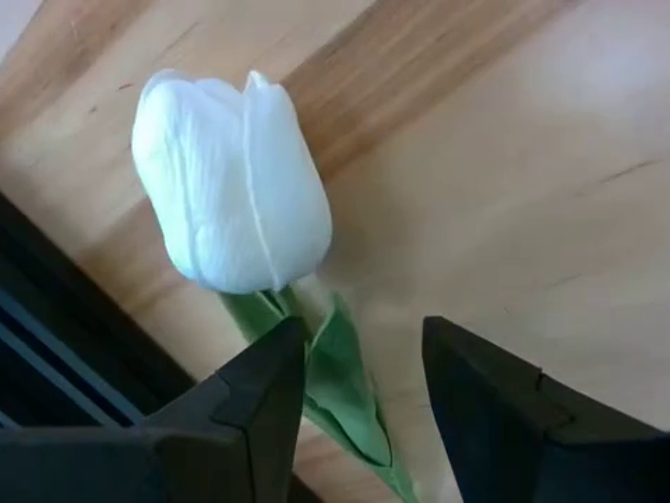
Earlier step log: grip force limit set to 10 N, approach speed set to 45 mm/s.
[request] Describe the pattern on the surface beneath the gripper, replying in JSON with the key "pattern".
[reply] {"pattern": "light and darker brown grain bands with a few small dark streaks"}
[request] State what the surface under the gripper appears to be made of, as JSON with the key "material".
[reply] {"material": "wood"}
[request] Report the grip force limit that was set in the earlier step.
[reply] 10 N
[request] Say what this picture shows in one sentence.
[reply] A white artificial-looking tulip with green leaves lies on a wooden surface, with two black gripper fingers positioned around its stem.
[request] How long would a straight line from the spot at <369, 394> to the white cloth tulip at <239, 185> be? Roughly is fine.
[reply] About 0.07 m
